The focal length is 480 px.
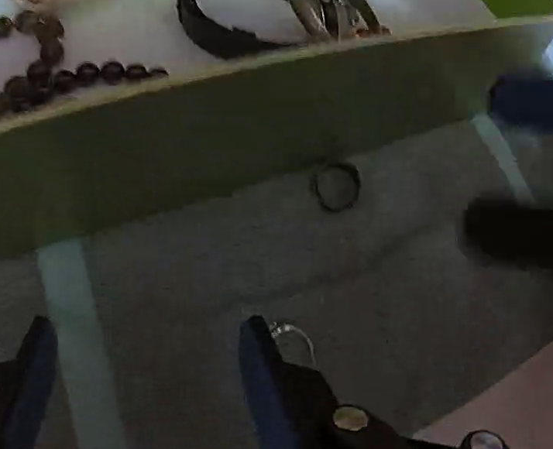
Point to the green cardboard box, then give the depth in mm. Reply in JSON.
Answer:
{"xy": [222, 149], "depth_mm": 142}

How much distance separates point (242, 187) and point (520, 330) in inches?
5.41

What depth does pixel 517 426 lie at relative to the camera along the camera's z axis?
17.1 centimetres

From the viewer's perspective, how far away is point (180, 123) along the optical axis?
118 millimetres

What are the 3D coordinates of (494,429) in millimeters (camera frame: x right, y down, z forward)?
(94, 81, 168)

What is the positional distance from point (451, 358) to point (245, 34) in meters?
0.15

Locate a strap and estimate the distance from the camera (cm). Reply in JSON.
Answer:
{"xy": [222, 8], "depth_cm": 21.3}

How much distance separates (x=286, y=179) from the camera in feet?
0.61

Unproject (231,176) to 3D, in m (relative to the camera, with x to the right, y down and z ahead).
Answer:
(-0.015, -0.016, 0.163)

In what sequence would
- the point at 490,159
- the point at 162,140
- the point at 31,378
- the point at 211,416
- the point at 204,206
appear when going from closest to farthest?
the point at 31,378 < the point at 162,140 < the point at 211,416 < the point at 204,206 < the point at 490,159

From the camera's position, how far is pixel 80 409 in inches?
5.23

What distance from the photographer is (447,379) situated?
170 mm

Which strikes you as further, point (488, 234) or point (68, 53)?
point (68, 53)

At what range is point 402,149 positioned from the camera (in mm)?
207

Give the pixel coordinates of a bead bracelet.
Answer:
(0, 76)

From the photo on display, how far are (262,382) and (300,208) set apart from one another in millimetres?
91

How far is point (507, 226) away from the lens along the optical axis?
9.7 centimetres

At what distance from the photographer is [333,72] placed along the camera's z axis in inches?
5.13

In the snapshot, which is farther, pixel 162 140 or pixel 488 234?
pixel 162 140

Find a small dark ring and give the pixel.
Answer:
[334,185]
